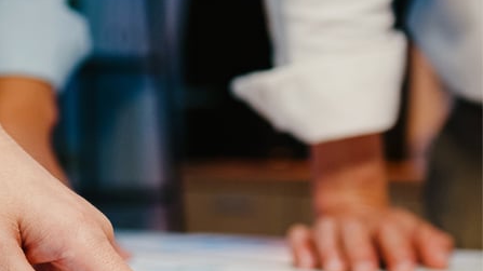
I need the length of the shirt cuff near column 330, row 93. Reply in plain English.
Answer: Best guess, 14 centimeters.
